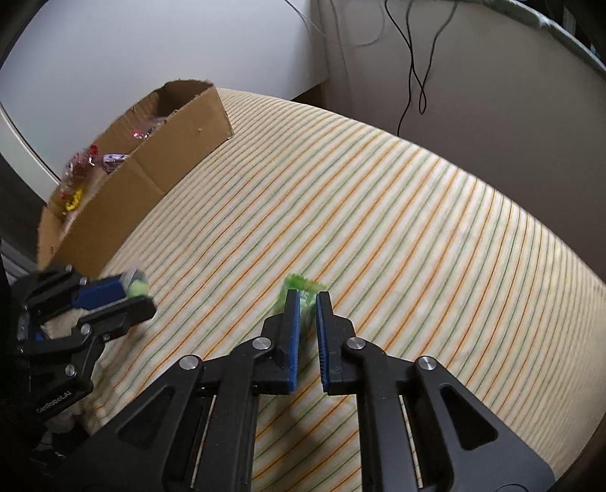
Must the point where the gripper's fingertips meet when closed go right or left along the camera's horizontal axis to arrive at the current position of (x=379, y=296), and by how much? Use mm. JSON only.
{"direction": "right", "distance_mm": 45}

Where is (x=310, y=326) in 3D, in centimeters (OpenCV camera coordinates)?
(0.3, 5.0, 12.7)

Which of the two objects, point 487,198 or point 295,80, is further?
point 295,80

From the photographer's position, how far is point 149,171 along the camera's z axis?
193mm

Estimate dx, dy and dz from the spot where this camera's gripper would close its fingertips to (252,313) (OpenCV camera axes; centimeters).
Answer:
(-3.4, 1.1, 1.2)

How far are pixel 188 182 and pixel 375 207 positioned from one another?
0.181 meters

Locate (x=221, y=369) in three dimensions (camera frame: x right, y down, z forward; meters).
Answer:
(-0.028, 0.044, 0.066)

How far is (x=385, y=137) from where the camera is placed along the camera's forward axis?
0.645 ft

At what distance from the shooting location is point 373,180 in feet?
0.571

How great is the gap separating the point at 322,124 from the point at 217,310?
0.197 meters

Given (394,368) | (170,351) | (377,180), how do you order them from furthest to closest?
(377,180) → (170,351) → (394,368)

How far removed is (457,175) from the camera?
6.50 inches

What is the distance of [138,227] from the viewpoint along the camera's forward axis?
0.197 m

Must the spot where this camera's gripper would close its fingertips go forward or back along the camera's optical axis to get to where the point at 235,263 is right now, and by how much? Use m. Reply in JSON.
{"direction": "forward", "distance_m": 0.031}

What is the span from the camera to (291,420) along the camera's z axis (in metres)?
0.105

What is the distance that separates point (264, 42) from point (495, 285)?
557mm

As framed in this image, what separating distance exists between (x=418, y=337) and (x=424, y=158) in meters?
0.149

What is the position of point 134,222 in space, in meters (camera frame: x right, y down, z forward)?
(-0.183, -0.018, 0.203)

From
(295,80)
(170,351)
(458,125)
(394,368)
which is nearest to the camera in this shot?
(394,368)

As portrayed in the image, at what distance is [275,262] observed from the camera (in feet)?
0.510

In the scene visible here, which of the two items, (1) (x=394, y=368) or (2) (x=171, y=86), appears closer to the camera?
(1) (x=394, y=368)

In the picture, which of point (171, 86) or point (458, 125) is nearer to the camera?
point (171, 86)

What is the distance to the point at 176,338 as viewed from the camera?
13.8cm

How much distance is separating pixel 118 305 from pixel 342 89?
0.650 meters

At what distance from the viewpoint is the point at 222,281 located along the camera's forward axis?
155 millimetres

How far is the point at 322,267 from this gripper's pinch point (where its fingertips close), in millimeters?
28

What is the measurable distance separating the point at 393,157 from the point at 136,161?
0.785 ft
